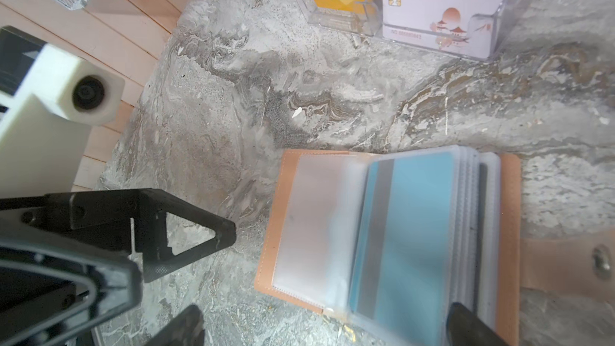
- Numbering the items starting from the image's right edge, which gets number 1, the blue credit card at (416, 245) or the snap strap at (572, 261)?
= the snap strap
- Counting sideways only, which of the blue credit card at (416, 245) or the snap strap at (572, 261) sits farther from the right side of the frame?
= the blue credit card
